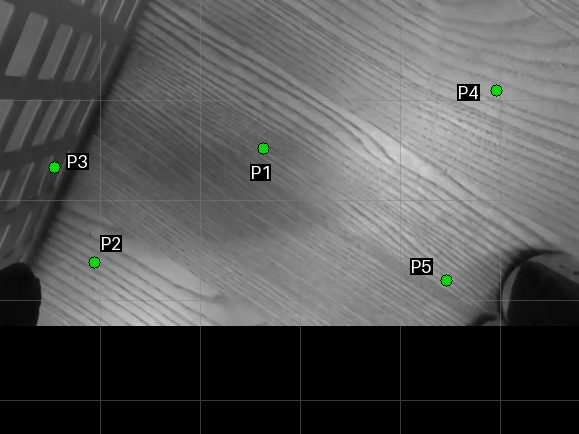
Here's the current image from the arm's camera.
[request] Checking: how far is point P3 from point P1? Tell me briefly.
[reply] 13.6 cm
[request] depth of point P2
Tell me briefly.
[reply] 30.8 cm.
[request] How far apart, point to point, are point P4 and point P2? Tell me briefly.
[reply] Around 31.5 cm.
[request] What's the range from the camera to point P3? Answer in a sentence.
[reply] I'd estimate 24.2 cm.
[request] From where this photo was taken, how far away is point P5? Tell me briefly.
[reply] Estimated at 30.8 cm.
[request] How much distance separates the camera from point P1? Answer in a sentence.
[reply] That's 29.8 cm.
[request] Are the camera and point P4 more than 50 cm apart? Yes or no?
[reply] No
